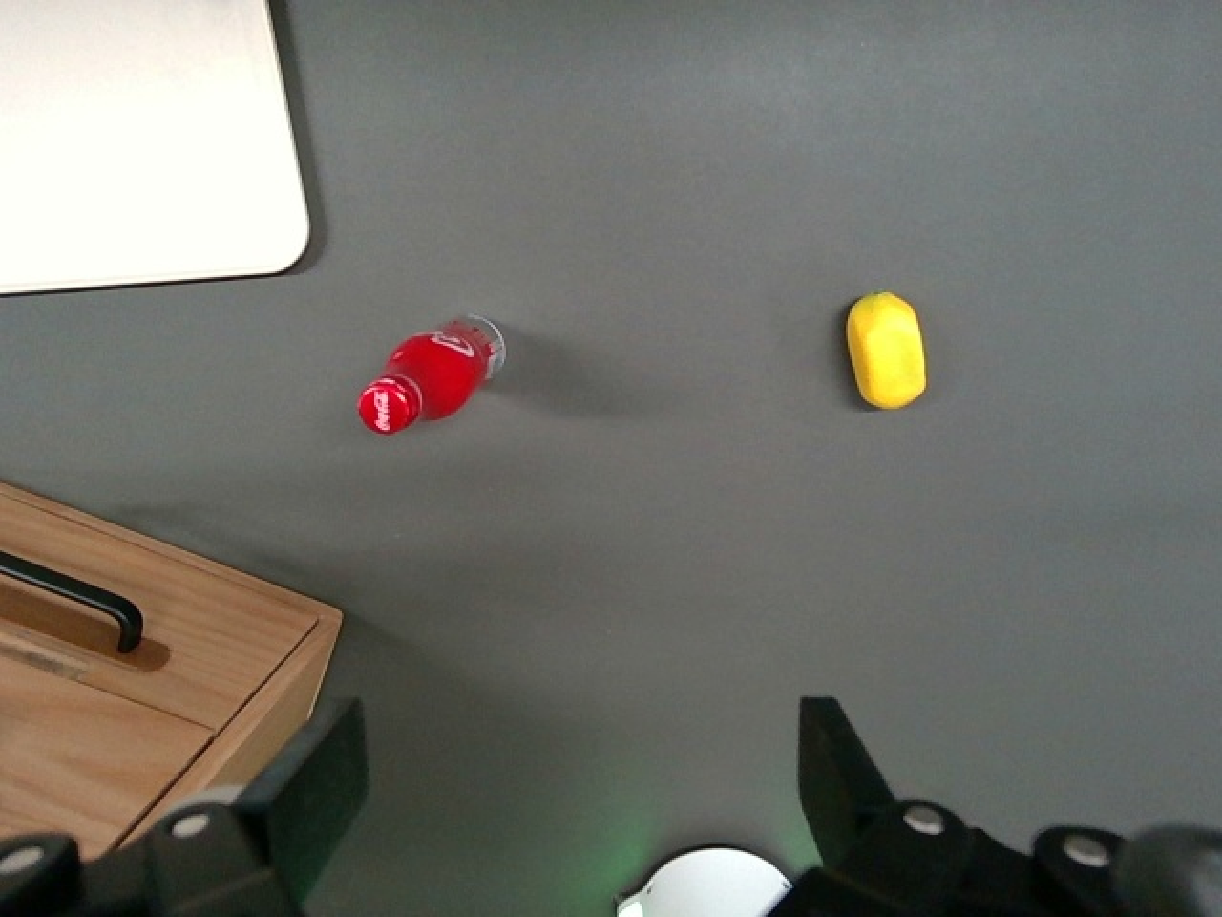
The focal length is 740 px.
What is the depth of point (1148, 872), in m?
0.085
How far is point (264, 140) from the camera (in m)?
0.497
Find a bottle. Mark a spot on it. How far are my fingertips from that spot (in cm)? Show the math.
Where the fingertips would meet: pixel (573, 712), depth ≈ 15.5 cm
Bottle: pixel (434, 371), depth ≈ 41.1 cm
Ahead = object depth − fingertip depth = 41.1 − 15.5 = 25.6 cm
Right of the fingertips ≈ -9.4 cm
Down from the fingertips ≈ -10.2 cm
Total distance = √(ahead² + right² + down²) = √(25.6² + (-9.4)² + (-10.2)²) = 29.1 cm
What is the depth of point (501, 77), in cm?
48.5
